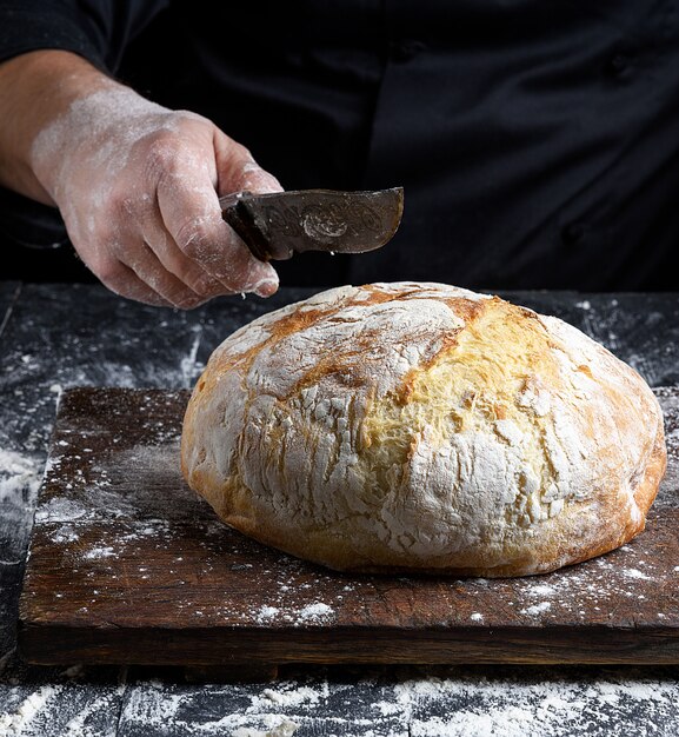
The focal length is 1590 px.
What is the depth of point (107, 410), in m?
0.928
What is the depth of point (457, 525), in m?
0.745
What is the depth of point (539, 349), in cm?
79.2
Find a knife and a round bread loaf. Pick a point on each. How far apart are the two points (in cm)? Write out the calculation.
Knife: at (313, 220), depth ≈ 80.2 cm
Round bread loaf: at (425, 435), depth ≈ 75.3 cm
Offset across the image ≈ 11.9 cm
Depth offset = 80.2 - 75.3 = 4.9 cm
Distance = √(offset across the image² + depth offset²) = √(11.9² + 4.9²) = 12.9 cm
